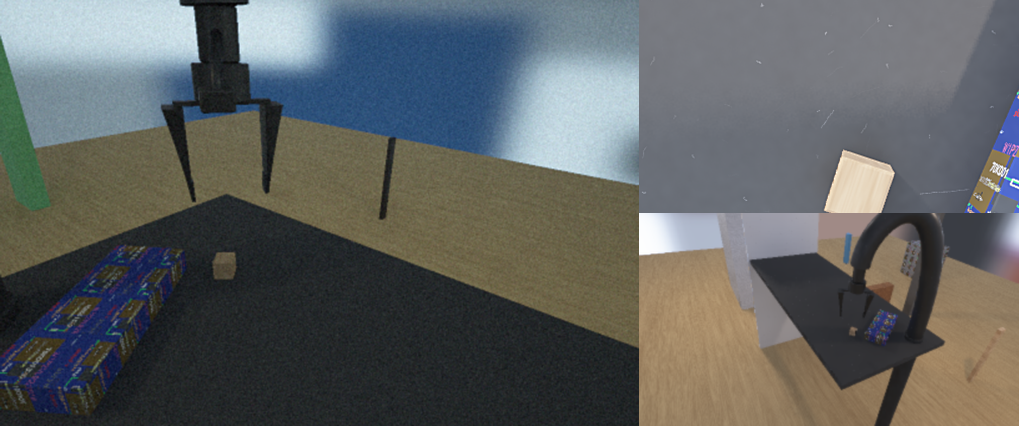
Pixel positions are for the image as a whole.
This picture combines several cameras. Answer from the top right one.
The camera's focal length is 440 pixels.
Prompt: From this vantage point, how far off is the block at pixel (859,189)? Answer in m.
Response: 0.210 meters

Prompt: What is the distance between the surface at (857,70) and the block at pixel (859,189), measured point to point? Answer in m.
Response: 0.065 meters

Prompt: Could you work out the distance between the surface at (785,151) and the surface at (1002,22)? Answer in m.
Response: 0.135 meters

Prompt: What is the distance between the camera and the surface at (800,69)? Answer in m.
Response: 0.241 meters

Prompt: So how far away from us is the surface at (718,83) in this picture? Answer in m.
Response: 0.243 meters

